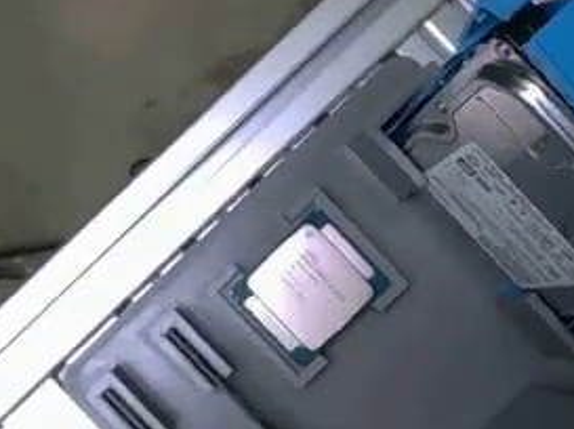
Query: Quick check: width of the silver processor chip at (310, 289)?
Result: 5.0cm
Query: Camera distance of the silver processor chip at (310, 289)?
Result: 34.3cm
